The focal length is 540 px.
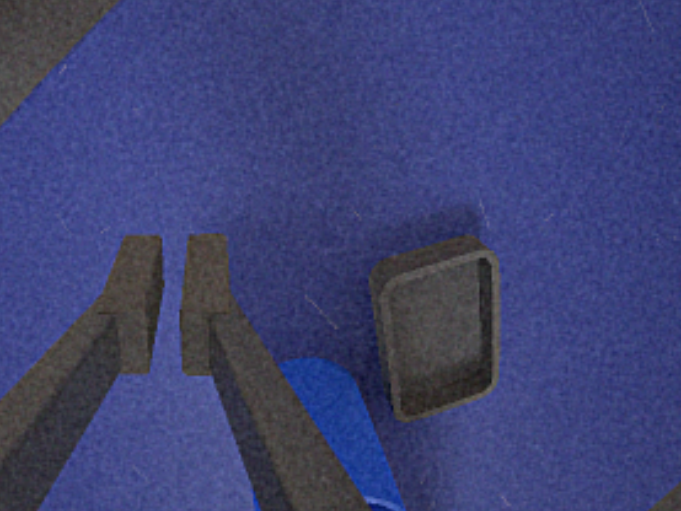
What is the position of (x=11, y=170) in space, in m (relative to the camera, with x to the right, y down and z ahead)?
(-0.149, -0.037, 0.208)

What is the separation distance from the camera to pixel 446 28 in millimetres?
232

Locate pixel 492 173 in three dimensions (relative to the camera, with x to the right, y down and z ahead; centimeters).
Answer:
(8.0, -4.0, 26.8)

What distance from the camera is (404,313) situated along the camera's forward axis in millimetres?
285

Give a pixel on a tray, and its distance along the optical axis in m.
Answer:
(436, 325), 0.294 m

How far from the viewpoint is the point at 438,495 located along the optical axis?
366mm

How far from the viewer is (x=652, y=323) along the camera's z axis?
35.2cm

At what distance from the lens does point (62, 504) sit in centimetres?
29.8

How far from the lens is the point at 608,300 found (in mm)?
328

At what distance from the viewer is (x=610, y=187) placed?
0.961 feet

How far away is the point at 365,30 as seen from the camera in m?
0.224
